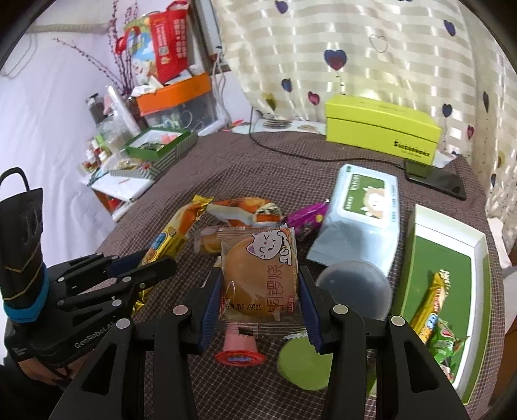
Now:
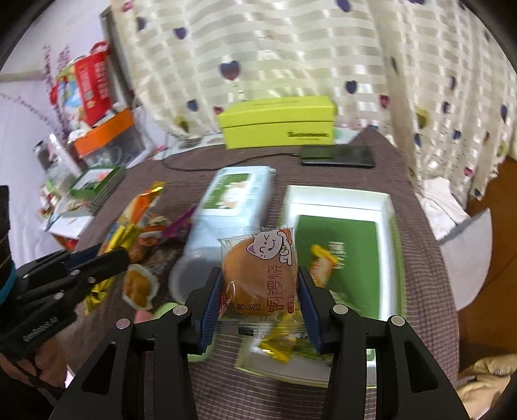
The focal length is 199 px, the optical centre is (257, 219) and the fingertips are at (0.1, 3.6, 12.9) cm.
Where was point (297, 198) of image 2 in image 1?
[419, 220]
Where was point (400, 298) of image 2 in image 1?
[484, 332]
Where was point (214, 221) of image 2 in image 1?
[357, 227]
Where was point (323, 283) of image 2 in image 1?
[440, 310]
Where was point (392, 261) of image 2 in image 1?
[480, 298]
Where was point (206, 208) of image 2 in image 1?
[346, 210]
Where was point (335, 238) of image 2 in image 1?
[442, 266]
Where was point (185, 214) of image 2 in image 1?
[314, 209]
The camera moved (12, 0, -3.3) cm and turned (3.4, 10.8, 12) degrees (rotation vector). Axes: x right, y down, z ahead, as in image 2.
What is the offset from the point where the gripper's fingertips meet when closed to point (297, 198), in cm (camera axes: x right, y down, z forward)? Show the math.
In image 1: (419, 220)
Lens distortion: too large to triangulate
Estimated depth ≈ 28.8 cm
Right of the camera = (x - centre x) · depth / focal length = (297 - 257) · 28.8 / 199 = 5.8 cm
Down from the camera = (y - centre y) · depth / focal length = (198 - 219) · 28.8 / 199 = -3.0 cm
From the fingertips = (right, down, depth) - fingertips = (5.8, -3.0, 28.8) - (0.1, 3.6, 12.9) = (5.7, -6.6, 15.9) cm
Between the fingers? no
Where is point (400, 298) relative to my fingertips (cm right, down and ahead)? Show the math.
In image 1: (484, 332)
Lens distortion: too large to triangulate
Estimated depth ≈ 15.1 cm
Right of the camera ≈ 14.3 cm
Down from the camera ≈ 7.9 cm
From the fingertips = (right, down, depth) - fingertips = (14.3, 7.9, 15.1) - (0.1, 3.6, 12.9) = (14.2, 4.3, 2.2) cm
Between the fingers? no
